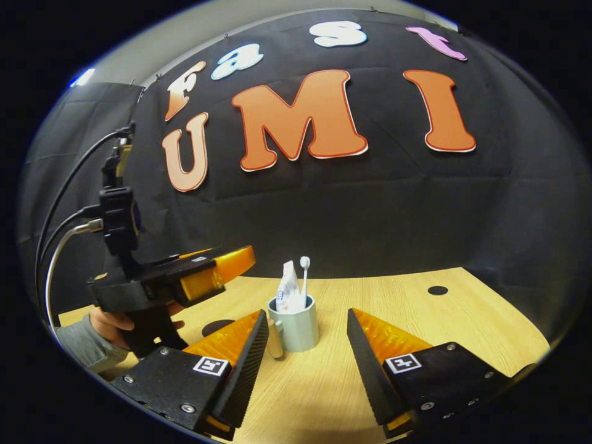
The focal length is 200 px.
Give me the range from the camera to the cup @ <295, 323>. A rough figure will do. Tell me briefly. Around 27 centimeters.
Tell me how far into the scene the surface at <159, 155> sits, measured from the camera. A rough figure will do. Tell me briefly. Estimated at 68 centimeters.
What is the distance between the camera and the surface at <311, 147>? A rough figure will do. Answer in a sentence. The surface at <311, 147> sits about 49 centimeters away.
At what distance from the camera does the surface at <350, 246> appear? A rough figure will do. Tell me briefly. Estimated at 56 centimeters.
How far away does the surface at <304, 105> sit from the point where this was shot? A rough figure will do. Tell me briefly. Somewhere near 45 centimeters.
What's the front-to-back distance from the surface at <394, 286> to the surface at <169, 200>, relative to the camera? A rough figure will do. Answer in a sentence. Depth difference is 25 centimeters.
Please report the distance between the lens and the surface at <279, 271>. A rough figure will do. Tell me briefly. Somewhere near 67 centimeters.
